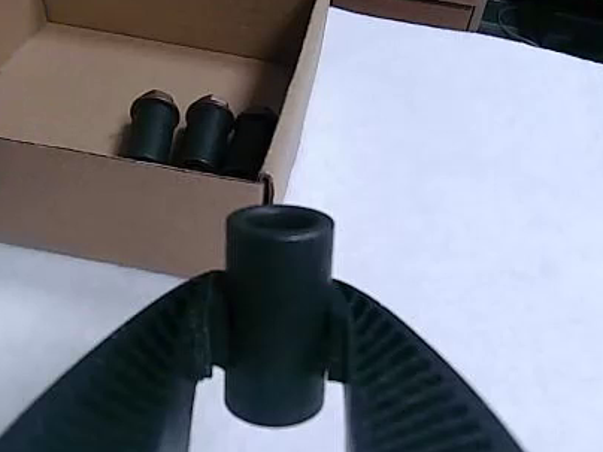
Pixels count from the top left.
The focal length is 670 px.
- How much jaw opening does the black sleeve require? Round it. Reply in plain English.
- Something like 2 centimetres.
- How long is the black sleeve? Round it. Reply in plain English.
- 4 centimetres end to end.
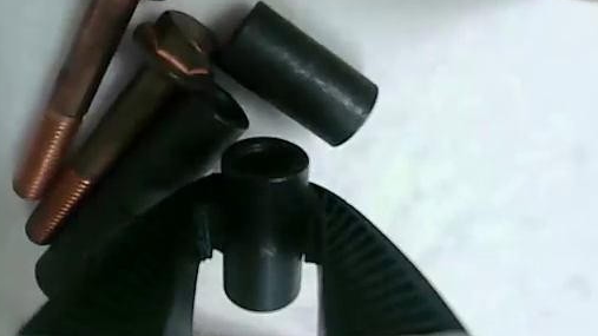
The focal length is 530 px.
- How much jaw opening does the upright black sleeve require? Round it. Reply in plain English.
- Something like 2 centimetres.
- How long is the upright black sleeve? Round it. Reply in plain English.
- 4 centimetres end to end.
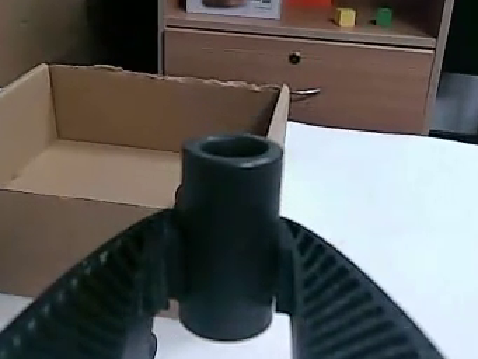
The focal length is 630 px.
- How much jaw opening does the short black cylindrical sleeve require? Round it. Reply in plain English.
- Something like 2 centimetres.
- How long is the short black cylindrical sleeve? Round it. Reply in plain English.
- 4 centimetres end to end.
